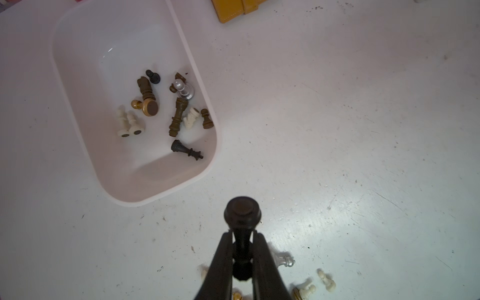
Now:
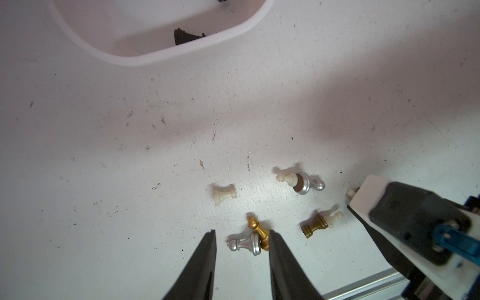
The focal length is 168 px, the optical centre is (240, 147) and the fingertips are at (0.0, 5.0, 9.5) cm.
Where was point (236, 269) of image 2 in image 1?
out of view
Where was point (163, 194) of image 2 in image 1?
[165, 275]
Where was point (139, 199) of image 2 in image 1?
[148, 280]
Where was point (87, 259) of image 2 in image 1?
out of view
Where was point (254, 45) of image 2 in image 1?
[223, 159]
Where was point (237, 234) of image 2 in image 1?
out of view
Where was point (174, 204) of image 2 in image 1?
[174, 284]
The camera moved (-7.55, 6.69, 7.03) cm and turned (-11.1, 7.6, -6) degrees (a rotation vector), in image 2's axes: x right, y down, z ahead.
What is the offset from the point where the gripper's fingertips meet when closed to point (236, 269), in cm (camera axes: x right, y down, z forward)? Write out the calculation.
Match in image 1: out of view, so can't triangulate
Depth: about 22.6 cm
Right of the camera: about -0.6 cm
Down from the camera: about 15.4 cm
From the fingertips = (right, down, depth) - fingertips = (-0.6, 15.4, 22.6) - (0.0, 5.0, 9.5) = (-0.6, 10.4, 13.1) cm
Between the fingers? no
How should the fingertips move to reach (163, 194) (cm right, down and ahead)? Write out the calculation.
Match in image 1: (165, 275)
Lens distortion: small, but non-square pixels can throw off triangulation
Depth: about 20.1 cm
Right of the camera: about -9.2 cm
Down from the camera: about 5.3 cm
From the fingertips = (right, down, depth) - fingertips = (-9.2, 5.3, 20.1) - (0.0, 5.0, 9.5) = (-9.2, 0.3, 10.6) cm
Between the fingers? no
